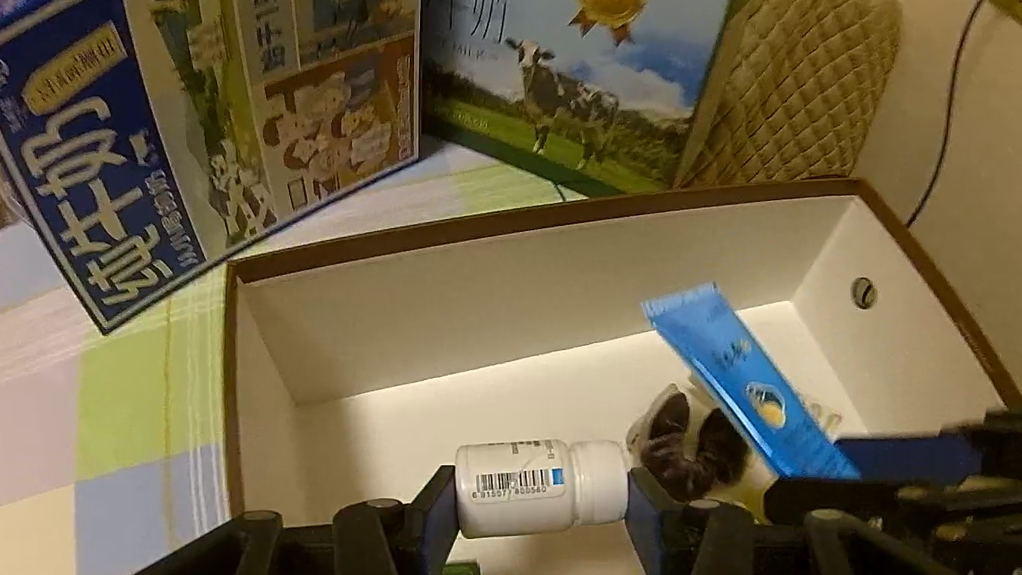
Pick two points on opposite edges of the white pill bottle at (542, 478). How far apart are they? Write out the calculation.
Physical size ~ 2.6 cm
Edge pixels: (540, 439), (547, 533)
Size in the image = sqrt((547 - 540)**2 + (533 - 439)**2) = 94 px
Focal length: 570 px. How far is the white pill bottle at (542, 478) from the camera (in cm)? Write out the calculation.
Depth = focal length * physical size / size in the image = 570 * 2.6 / 94 = 15.8 cm
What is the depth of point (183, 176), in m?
0.27
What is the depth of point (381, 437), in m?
0.29
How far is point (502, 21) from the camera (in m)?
0.34
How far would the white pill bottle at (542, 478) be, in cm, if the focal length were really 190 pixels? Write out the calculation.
Depth = focal length * physical size / size in the image = 190 * 2.6 / 94 = 5.3 cm
